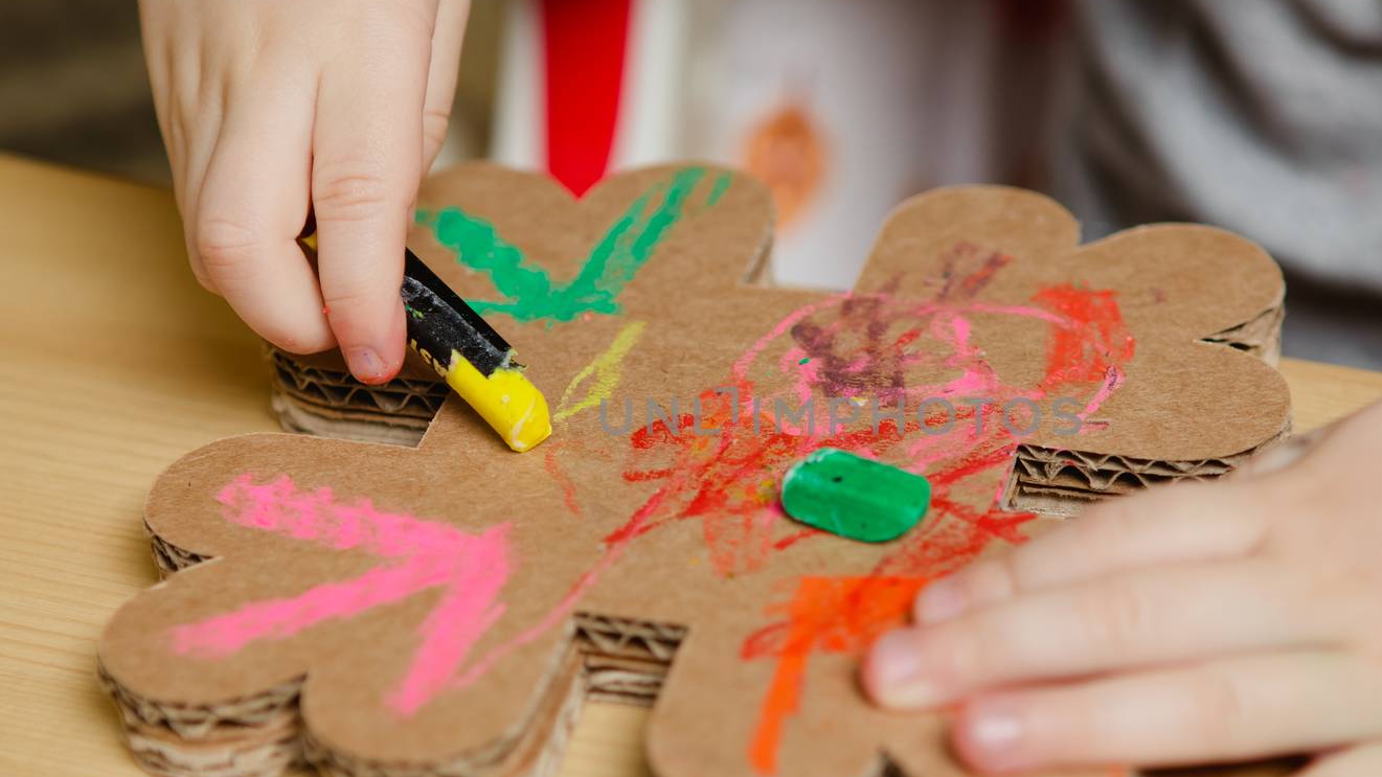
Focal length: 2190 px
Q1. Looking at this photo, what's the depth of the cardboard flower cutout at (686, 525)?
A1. Around 33.3 cm.

